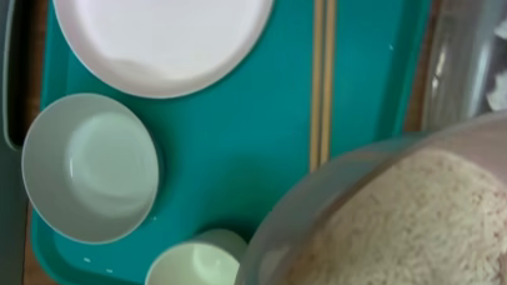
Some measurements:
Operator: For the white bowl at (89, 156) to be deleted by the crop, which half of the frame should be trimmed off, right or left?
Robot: left
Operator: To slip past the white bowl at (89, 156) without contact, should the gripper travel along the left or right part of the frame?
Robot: right
